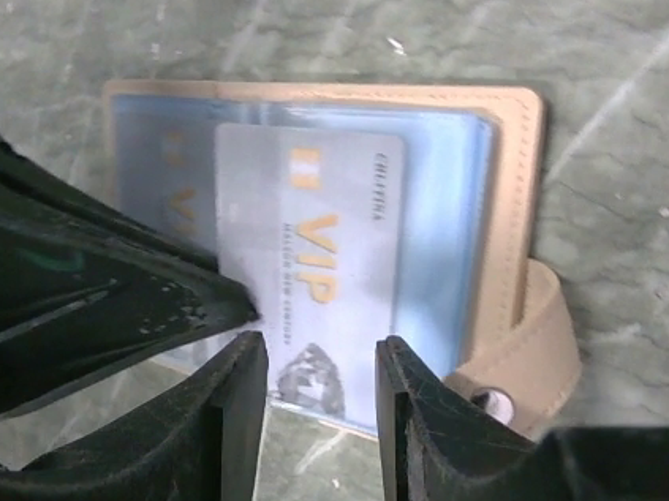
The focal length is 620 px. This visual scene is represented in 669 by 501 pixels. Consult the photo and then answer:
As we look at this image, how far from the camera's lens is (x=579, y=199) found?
14.9cm

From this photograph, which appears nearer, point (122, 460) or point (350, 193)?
point (122, 460)

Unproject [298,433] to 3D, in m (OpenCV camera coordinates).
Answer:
(-0.012, 0.062, 0.207)

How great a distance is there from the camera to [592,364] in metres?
0.152

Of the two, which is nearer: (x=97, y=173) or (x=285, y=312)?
(x=285, y=312)

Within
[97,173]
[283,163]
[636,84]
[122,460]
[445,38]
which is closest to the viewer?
[122,460]

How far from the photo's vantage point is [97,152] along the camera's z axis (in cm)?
24.6

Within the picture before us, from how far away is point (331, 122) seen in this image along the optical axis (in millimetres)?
170

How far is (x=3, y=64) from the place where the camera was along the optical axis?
27.4 centimetres

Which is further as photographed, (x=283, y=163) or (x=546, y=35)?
(x=283, y=163)

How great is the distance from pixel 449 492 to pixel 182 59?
0.187m

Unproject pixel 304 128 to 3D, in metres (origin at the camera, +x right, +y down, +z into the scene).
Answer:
(-0.009, -0.035, 0.180)

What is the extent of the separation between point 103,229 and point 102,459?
10.9 centimetres

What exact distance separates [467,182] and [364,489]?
10.3cm

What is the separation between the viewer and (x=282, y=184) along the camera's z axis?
17.5 centimetres

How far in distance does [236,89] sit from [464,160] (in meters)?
0.083

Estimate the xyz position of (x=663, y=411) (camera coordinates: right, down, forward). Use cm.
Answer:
(7.8, 3.8, 14.4)

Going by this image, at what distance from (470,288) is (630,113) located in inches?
2.15

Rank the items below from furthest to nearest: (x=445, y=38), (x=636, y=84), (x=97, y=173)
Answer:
(x=97, y=173) → (x=445, y=38) → (x=636, y=84)

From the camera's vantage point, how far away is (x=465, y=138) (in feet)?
0.505

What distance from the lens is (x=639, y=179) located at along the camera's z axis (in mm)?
141

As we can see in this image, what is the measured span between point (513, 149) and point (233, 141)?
0.282 ft

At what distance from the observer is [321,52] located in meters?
0.184
